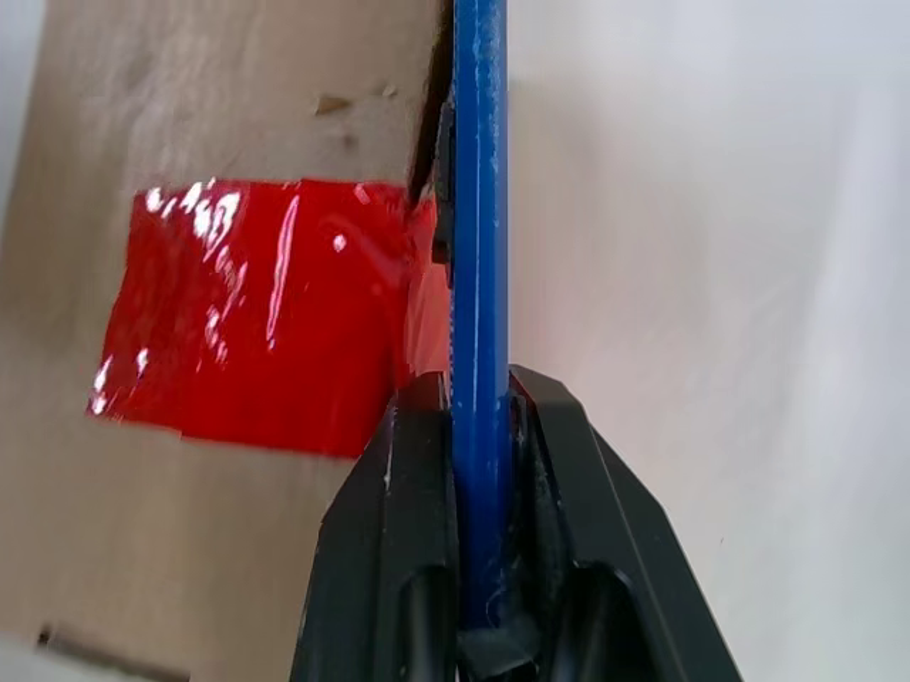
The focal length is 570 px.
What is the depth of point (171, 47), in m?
0.14
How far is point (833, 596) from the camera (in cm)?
13.9
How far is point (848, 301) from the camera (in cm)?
14.6
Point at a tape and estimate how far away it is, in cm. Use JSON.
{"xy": [256, 311], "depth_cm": 11.4}
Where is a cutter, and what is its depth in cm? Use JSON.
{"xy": [478, 286], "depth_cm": 7.0}
